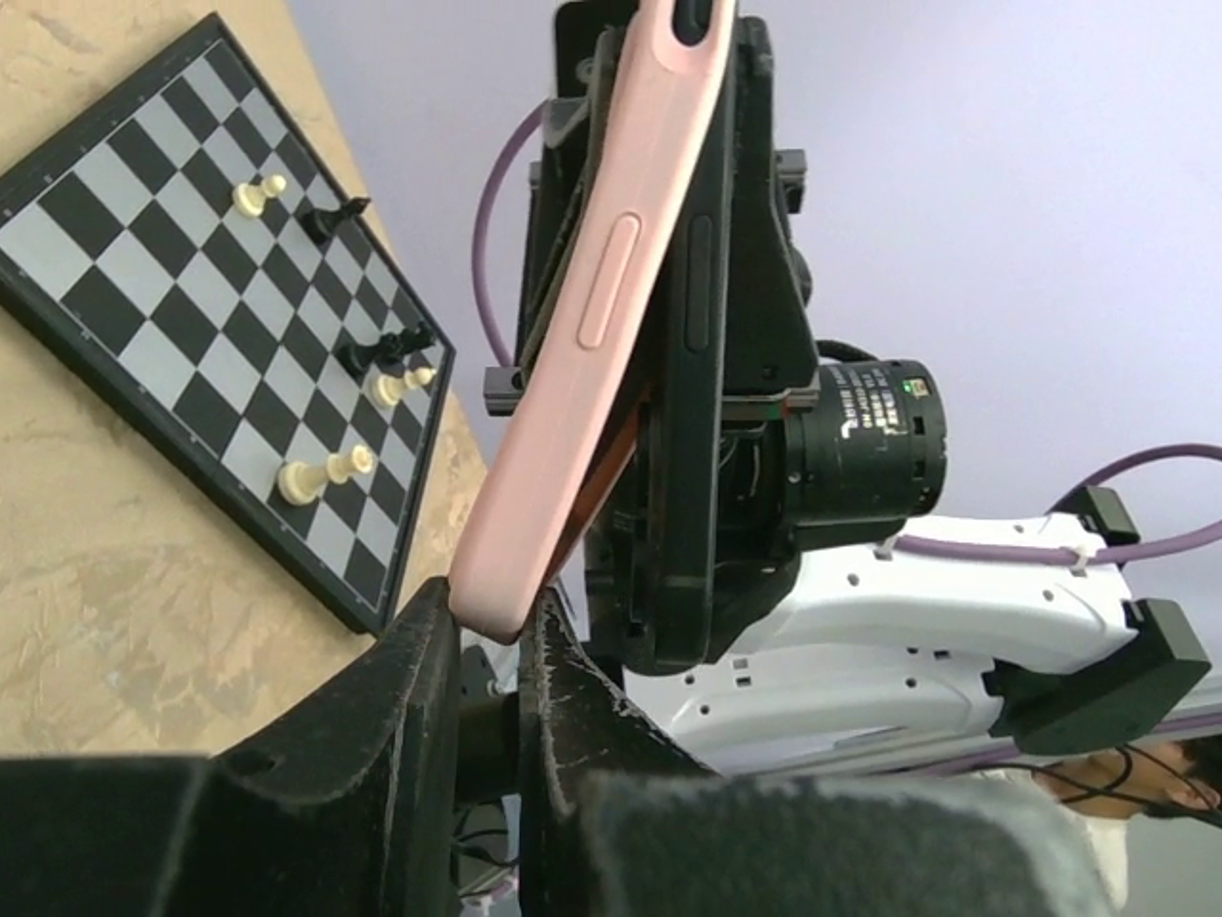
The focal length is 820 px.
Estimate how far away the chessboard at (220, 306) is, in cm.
47.6
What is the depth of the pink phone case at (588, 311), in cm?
10.7
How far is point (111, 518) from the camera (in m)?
0.385
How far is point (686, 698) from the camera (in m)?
0.454
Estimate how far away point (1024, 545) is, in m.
0.359
